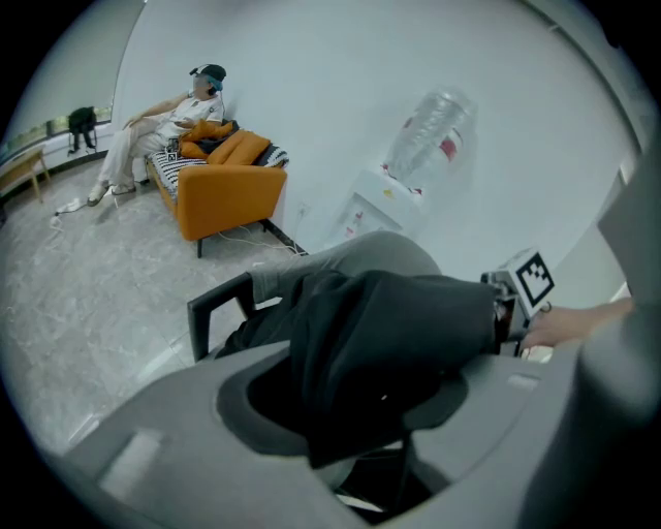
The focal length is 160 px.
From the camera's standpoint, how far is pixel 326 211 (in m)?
0.955

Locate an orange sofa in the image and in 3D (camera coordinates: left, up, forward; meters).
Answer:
(222, 196), at (0.592, 0.346, 0.666)

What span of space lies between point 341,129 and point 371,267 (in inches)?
32.97

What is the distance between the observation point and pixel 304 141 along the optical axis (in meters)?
0.819

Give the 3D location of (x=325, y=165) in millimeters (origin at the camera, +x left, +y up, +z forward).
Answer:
(66, 582, 840)

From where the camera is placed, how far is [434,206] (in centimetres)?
71.8

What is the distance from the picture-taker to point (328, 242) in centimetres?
74.8

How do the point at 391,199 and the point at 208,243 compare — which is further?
the point at 208,243

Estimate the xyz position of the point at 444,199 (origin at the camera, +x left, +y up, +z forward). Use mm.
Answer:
(-557, 330, 683)

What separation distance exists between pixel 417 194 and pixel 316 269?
603 millimetres

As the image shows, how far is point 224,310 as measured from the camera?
67.4 cm

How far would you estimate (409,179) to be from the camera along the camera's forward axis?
0.576 metres

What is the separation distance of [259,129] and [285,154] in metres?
0.355

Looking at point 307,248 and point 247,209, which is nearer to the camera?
point 247,209

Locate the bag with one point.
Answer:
[391,332]

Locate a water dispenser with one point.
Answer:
(399, 201)

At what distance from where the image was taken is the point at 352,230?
671mm

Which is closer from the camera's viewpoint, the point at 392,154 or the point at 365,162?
the point at 392,154

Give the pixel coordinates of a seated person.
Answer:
(156,128)

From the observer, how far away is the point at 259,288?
27.3cm

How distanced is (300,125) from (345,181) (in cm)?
49.2
